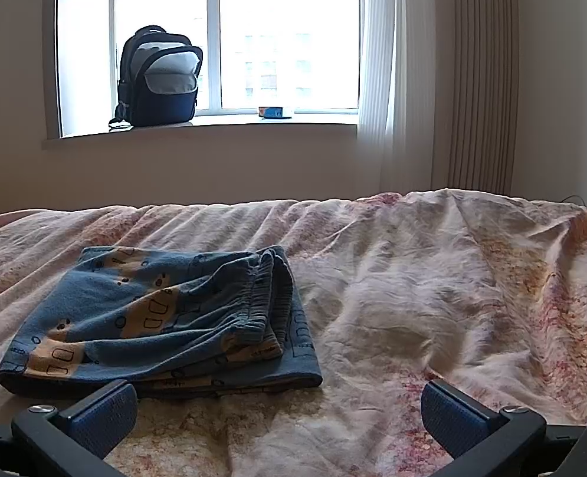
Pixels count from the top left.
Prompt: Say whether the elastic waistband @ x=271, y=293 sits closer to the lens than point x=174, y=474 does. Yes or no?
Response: No.

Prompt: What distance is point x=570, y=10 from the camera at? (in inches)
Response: 43.5 inches.

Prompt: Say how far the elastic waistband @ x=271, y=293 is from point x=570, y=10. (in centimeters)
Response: 145.0 centimeters.

